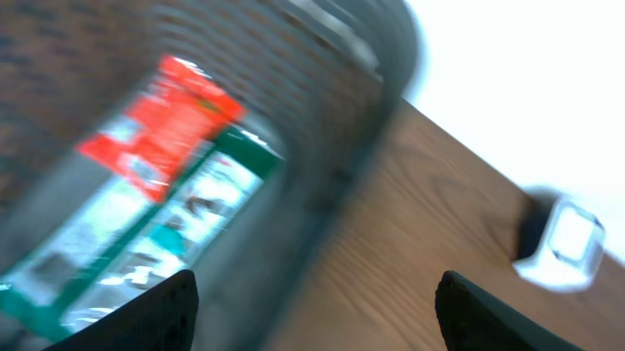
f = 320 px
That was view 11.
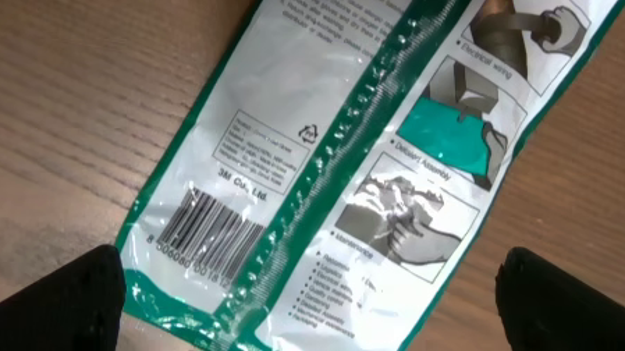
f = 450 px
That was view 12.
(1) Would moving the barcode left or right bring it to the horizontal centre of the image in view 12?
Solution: Right.
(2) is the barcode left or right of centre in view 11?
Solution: Left.
